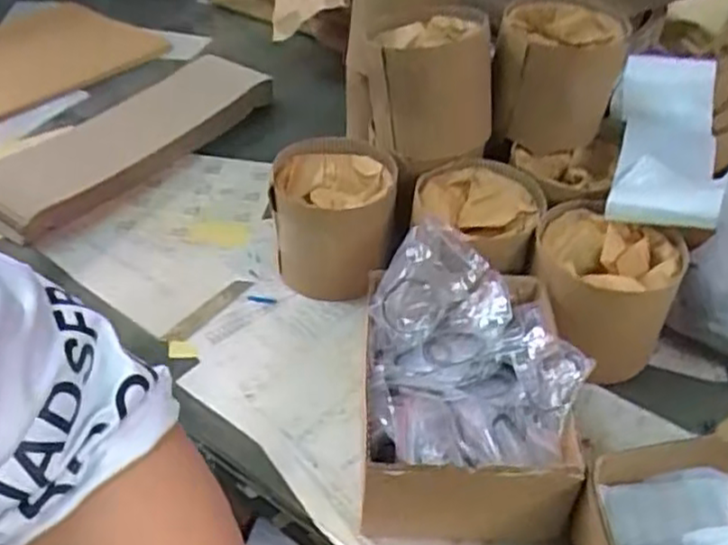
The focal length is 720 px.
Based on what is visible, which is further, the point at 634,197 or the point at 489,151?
the point at 489,151

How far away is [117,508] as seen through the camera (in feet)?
0.777

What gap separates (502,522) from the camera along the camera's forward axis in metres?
0.512

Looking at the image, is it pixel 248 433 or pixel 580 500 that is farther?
pixel 248 433

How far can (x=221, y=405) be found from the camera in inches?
23.82

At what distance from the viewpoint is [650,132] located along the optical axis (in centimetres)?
70.4

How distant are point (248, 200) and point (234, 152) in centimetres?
12.1

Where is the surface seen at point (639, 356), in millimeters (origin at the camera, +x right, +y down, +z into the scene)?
(230, 70, 613)

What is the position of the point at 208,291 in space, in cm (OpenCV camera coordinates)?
(-15.9, 1.9, 72.7)

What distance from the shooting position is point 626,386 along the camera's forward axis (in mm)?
637

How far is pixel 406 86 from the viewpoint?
70.8cm

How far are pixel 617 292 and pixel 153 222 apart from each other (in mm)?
476

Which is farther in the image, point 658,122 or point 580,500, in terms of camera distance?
point 658,122

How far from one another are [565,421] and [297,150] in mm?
373

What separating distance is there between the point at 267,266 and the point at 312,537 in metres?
0.287

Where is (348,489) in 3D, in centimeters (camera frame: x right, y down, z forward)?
(-1.2, 16.7, 55.6)

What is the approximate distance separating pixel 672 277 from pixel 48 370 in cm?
49.6

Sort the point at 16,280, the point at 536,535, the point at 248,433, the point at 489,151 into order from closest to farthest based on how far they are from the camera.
the point at 16,280
the point at 536,535
the point at 248,433
the point at 489,151

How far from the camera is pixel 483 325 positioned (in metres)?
0.570

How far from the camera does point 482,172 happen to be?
69.7 centimetres

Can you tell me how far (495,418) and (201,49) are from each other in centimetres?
75.6

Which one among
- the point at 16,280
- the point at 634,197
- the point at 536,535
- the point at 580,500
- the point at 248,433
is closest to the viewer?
the point at 16,280

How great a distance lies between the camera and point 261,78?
37.10 inches
